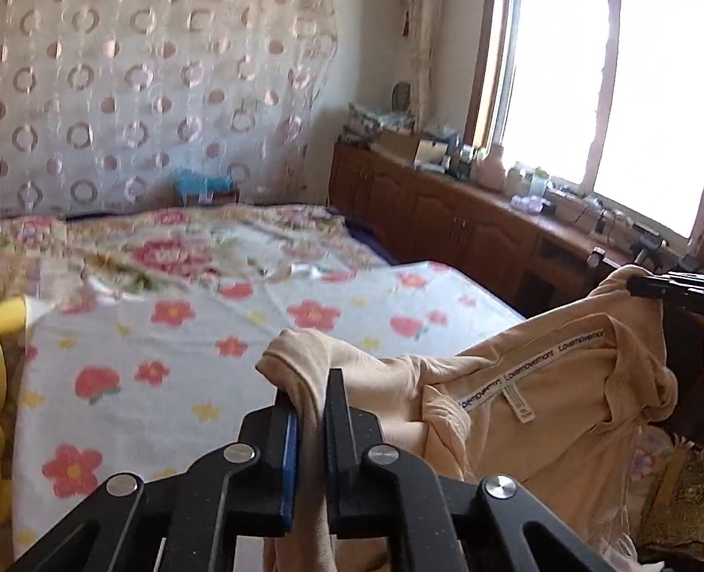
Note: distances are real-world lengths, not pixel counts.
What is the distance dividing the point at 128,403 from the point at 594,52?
2109mm

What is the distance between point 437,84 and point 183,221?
1660mm

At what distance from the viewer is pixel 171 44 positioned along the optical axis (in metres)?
1.469

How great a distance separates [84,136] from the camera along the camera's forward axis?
1433 millimetres

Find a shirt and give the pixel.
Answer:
(538, 416)

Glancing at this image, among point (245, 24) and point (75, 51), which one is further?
point (245, 24)

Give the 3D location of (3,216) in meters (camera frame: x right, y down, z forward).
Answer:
(-1.760, -0.367, 1.312)

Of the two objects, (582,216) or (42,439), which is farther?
(582,216)

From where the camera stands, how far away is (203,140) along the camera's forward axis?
1831 mm

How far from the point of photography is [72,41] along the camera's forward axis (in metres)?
1.156

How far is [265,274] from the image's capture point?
106.9 cm

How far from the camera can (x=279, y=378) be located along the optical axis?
10.5 cm

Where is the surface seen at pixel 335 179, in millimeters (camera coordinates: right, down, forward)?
(-97, -668, 2331)

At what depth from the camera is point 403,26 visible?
206.9 centimetres

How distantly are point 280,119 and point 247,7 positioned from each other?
0.693 metres

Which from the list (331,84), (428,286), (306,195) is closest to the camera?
(428,286)

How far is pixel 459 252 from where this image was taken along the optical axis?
1659mm

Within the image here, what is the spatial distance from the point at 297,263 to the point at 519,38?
174.2 cm
